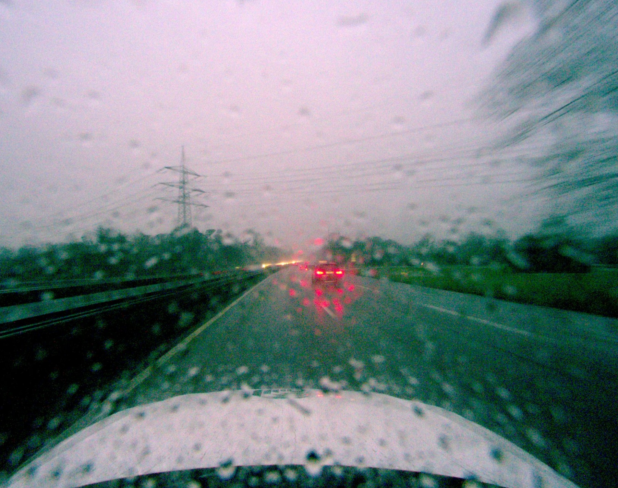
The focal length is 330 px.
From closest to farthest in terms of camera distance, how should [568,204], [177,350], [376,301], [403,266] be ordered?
[177,350] < [568,204] < [403,266] < [376,301]

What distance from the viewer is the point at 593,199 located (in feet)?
53.2

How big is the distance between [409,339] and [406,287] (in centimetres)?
2295

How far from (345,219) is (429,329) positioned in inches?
1800

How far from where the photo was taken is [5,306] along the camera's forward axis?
12.4 ft

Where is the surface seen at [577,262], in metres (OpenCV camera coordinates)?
(37.71, 2.75, 51.58)

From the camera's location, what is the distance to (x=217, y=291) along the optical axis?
683 inches

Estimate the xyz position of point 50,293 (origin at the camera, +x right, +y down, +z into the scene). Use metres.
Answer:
(-3.83, 0.71, 4.49)

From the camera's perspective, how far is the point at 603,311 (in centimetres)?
1108

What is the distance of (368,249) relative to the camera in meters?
52.9

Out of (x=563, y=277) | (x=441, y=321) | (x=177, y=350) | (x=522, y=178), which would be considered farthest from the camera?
(x=563, y=277)

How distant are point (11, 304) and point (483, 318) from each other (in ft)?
34.0

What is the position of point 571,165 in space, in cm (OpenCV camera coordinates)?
(1315, -386, 1870)

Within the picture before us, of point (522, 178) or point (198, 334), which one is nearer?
point (198, 334)

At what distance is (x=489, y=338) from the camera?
7045mm

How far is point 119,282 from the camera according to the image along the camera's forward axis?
6969 mm

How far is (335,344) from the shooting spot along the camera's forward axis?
6239 mm

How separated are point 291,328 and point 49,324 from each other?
15.9 feet

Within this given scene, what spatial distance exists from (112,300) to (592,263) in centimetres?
6203

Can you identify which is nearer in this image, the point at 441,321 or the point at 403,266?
the point at 441,321

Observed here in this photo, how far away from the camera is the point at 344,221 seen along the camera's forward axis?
2093 inches

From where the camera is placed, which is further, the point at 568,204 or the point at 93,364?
the point at 568,204

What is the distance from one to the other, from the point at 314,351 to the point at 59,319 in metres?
4.37
